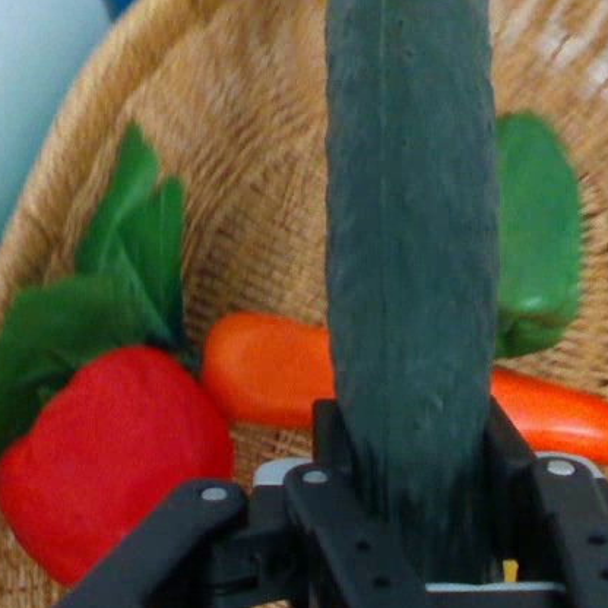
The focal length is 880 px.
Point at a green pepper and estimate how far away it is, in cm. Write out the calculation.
Position in the image: (540, 205)
Endpoints: (538, 119), (538, 350)
Span in the image = 350 - 119 = 231 px
Real span ≈ 8.0 cm
Distance = focal length · real span / span in the image = 880 · 8.0 / 231 = 30.5 cm
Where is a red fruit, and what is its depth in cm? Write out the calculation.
Position in the image: (133, 428)
Endpoints: (9, 522), (202, 391)
Span in the image = √((202 - 9)² + (522 - 391)²) = 233 px
Real span ≈ 7.4 cm
Distance = focal length · real span / span in the image = 880 · 7.4 / 233 = 27.9 cm
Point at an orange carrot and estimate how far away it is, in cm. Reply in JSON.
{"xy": [266, 363], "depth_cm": 30.4}
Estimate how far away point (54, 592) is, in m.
0.327
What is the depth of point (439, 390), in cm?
15.9
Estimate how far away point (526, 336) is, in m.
0.315
